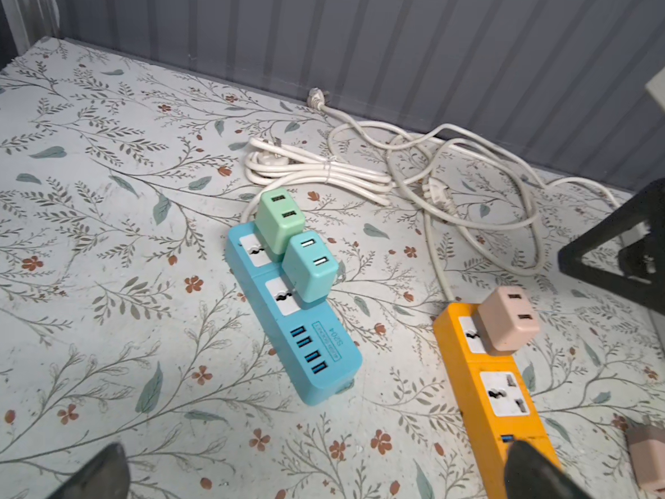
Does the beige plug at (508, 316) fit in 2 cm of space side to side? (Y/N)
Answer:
N
